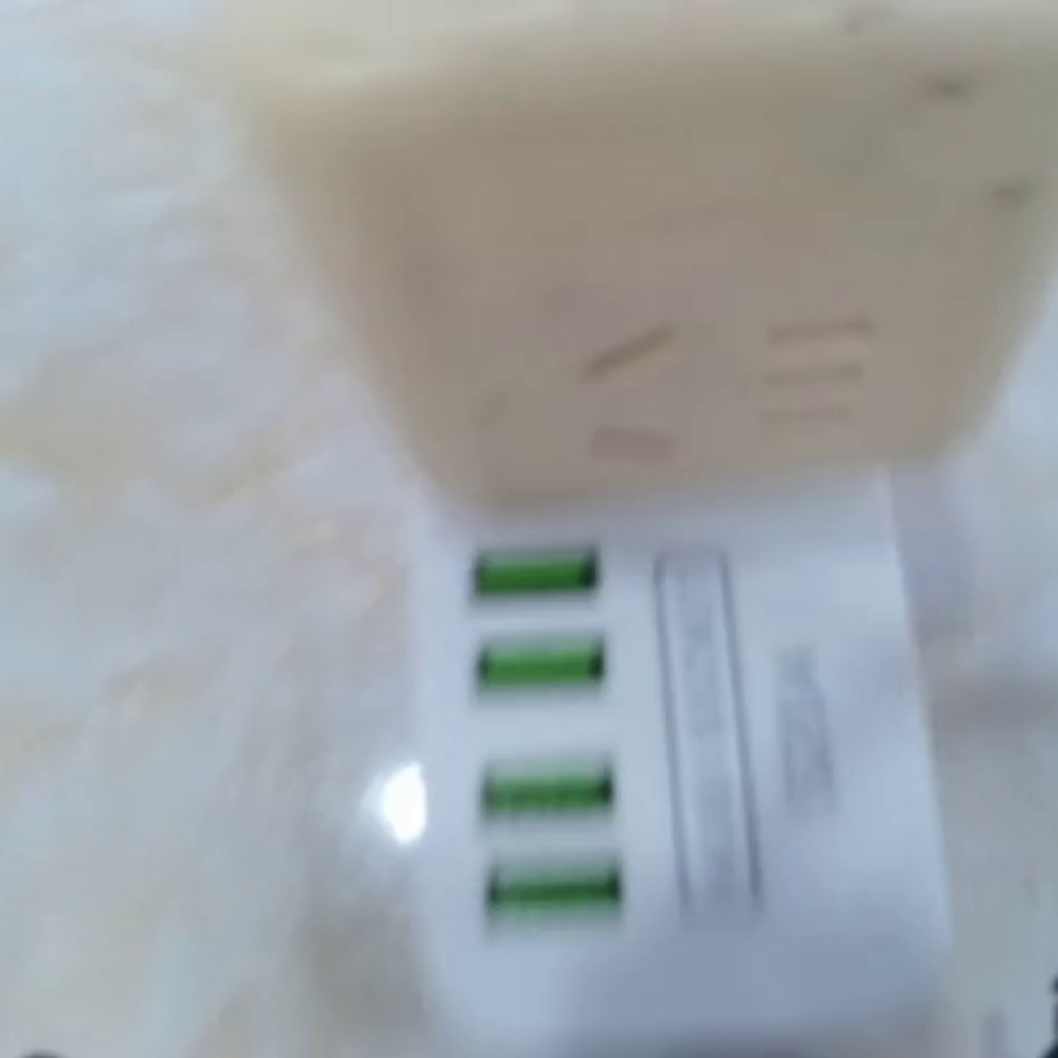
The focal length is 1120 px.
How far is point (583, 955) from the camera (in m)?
0.097
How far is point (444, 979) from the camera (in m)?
0.097
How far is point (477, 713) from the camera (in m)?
0.105
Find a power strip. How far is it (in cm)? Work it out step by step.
Pixel: (679, 838)
Edges: (425, 786), (929, 751)
Span in the image = √((929 - 425)² + (786 - 751)²) = 505 px
Physical span ≈ 4.8 cm
Distance = focal length × physical span / span in the image = 1120 × 4.8 / 505 = 10.6 cm
